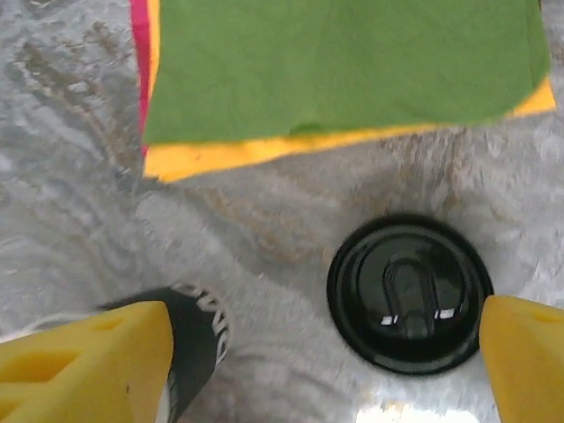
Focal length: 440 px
Is the gap between the gripper fingertips and the green napkin near [331, 8] at most 100 mm, measured in a straight line? Reply YES or NO. -> NO
With respect to the picture, does the green napkin near [331, 8] head down or up to reach the round black lid near [407, 282]? -> down
Is it true that advancing the gripper 50 mm would make its fingertips undershoot the round black lid near [407, 282]? Reply YES or NO. -> YES
Along the image's horizontal axis, which side of the jaws does the round black lid near [407, 282] fall on? -> right
